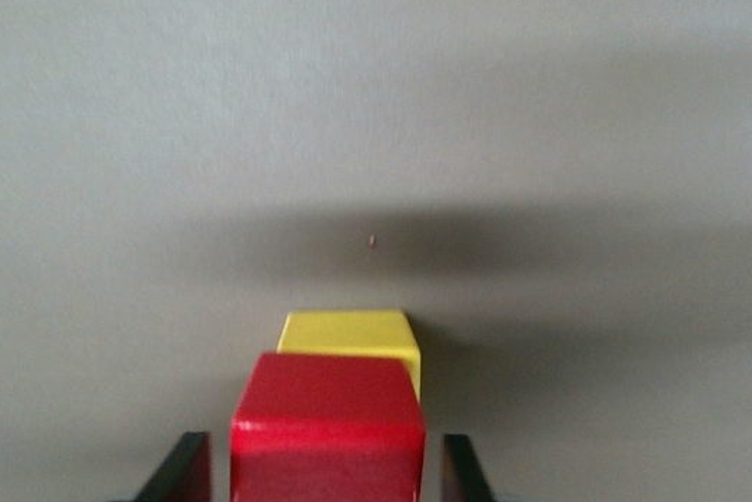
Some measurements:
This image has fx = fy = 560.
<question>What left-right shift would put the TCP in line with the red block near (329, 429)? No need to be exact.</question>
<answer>3 millimetres to the right</answer>
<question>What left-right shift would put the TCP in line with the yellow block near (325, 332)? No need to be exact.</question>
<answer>3 millimetres to the left</answer>
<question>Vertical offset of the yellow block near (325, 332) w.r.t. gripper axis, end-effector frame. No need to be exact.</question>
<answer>26 millimetres up</answer>
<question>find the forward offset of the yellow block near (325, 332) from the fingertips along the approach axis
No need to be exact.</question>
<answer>approx. 50 millimetres</answer>
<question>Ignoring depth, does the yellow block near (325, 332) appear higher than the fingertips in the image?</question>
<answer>yes</answer>
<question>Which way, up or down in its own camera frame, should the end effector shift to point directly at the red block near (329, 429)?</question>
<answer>up</answer>
